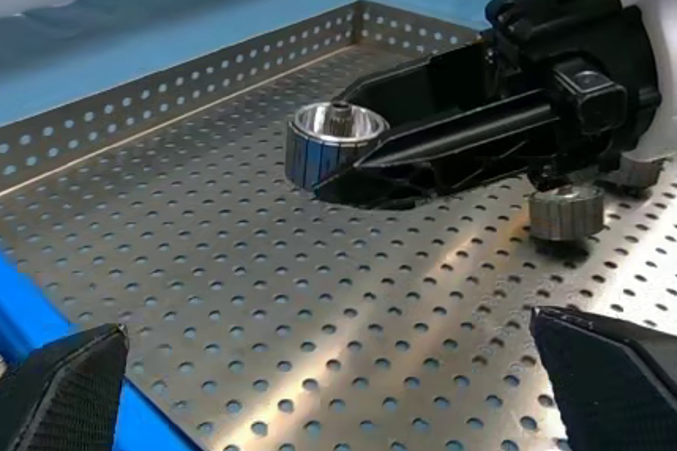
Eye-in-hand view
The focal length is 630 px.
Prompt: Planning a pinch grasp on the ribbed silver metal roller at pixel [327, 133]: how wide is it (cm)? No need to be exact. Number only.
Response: 3

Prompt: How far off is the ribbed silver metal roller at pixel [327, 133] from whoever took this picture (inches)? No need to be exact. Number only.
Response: 8

